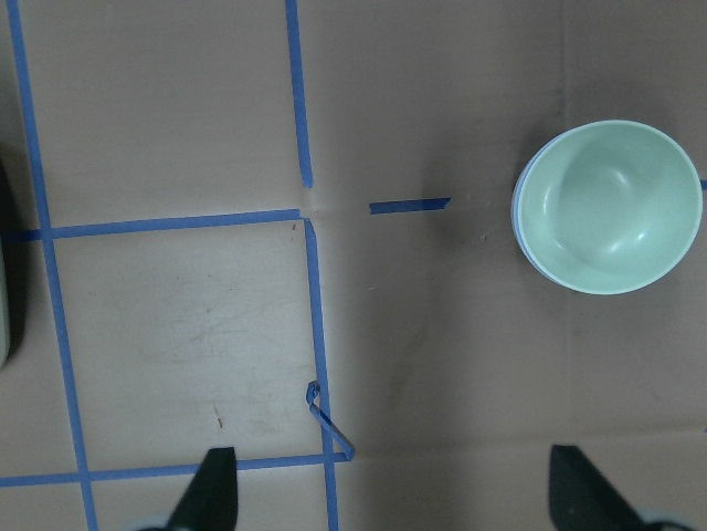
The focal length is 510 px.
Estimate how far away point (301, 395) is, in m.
0.492
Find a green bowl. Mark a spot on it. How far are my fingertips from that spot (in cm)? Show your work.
Where the fingertips would meet: pixel (396, 451), depth ≈ 16.0 cm
Green bowl: pixel (610, 207), depth ≈ 45.9 cm
Ahead = object depth − fingertip depth = 45.9 − 16.0 = 29.9 cm
Right of the fingertips ≈ 21.5 cm
Down from the fingertips ≈ -11.0 cm
Total distance = √(ahead² + right² + down²) = √(29.9² + 21.5² + (-11.0)²) = 38.4 cm
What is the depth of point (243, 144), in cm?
45.8
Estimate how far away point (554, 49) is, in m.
0.452
